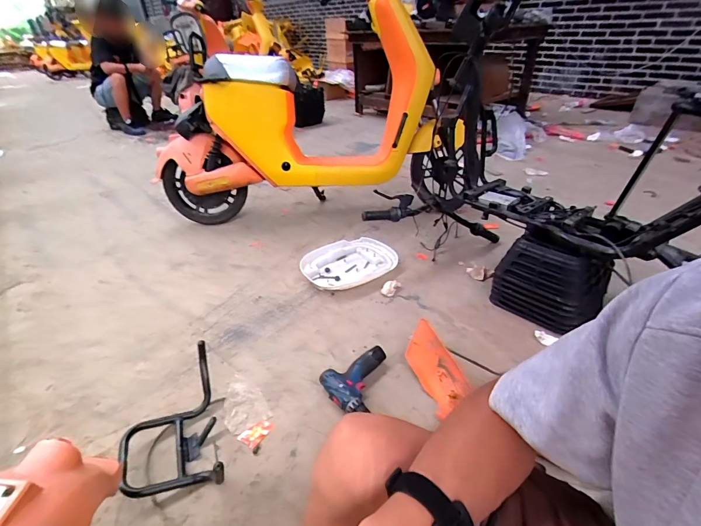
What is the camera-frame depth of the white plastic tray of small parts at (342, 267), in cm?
137.4
